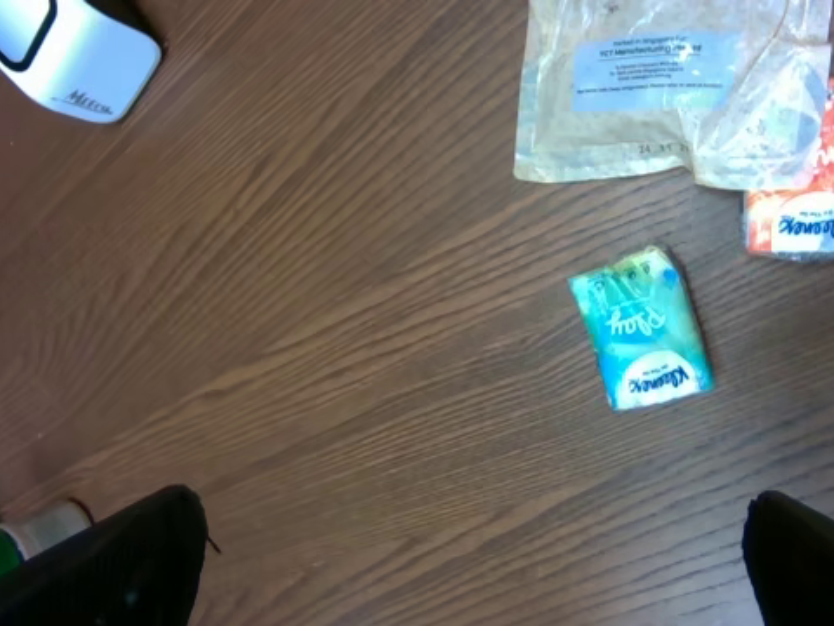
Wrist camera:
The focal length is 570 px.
Prompt: Suppose the teal tissue pack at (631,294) stays put and the gripper edges right from the camera's view. Does the gap between them shrink?
Response: yes

Prompt: To slip past the teal tissue pack without contact, should the gripper travel along the right or left part of the frame?
Response: left

Prompt: If the plastic bag at (675,84) were pushed a little toward the right edge of the frame, would it get farther from the centre?
Response: yes

